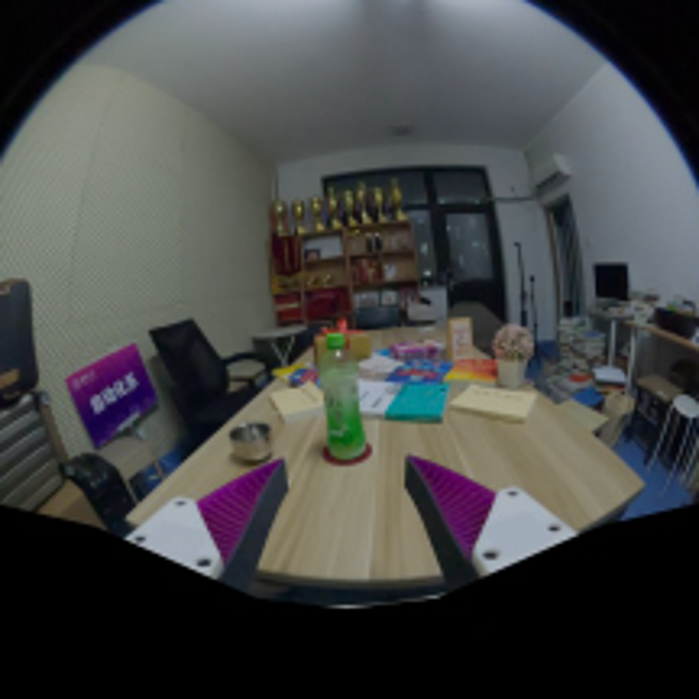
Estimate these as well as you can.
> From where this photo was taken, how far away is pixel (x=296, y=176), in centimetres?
It's about 337.1cm away.
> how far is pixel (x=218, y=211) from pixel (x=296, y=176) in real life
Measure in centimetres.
Around 167.7cm, point to point.
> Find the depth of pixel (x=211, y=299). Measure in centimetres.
222.5cm, roughly.
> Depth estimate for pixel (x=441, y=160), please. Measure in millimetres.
It's roughly 3067mm from the lens.
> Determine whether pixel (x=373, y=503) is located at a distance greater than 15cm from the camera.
Yep
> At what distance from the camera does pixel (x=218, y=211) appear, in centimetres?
I'd estimate 222.8cm.
